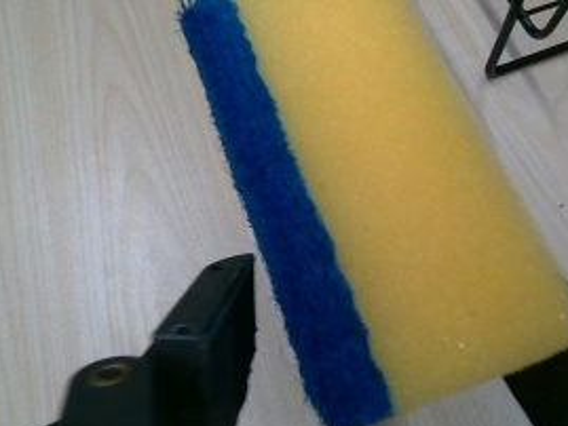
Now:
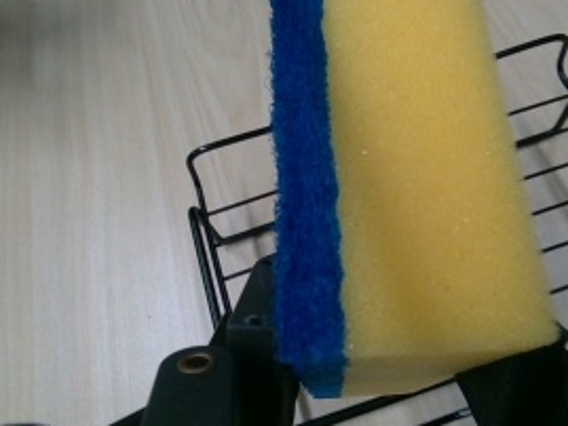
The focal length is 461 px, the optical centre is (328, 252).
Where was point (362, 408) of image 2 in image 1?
out of view
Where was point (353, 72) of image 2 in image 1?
moved
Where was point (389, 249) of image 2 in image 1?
moved
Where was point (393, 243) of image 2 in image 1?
moved
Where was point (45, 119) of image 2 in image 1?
out of view
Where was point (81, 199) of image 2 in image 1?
out of view
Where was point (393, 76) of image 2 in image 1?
moved
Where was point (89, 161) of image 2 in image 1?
out of view
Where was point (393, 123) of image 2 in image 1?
moved
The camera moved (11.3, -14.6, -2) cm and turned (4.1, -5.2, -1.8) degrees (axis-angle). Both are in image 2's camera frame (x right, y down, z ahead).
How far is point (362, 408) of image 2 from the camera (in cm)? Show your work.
Match in image 1: out of view, so can't triangulate
Depth ~ 21.3 cm
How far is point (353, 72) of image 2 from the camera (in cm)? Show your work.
Match in image 1: it moved, so can't triangulate
Depth ~ 6.5 cm
